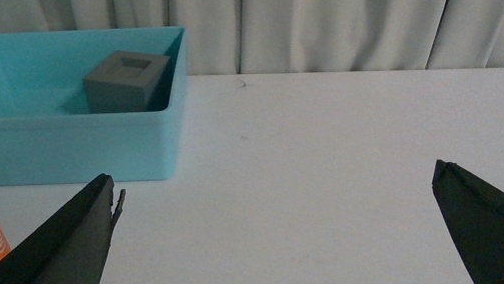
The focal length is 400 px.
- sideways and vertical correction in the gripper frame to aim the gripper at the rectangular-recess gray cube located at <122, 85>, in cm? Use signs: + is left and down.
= (14.0, 17.8)
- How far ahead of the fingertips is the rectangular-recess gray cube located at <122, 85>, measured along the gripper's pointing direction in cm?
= 35.7
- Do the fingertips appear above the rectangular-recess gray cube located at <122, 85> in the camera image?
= no
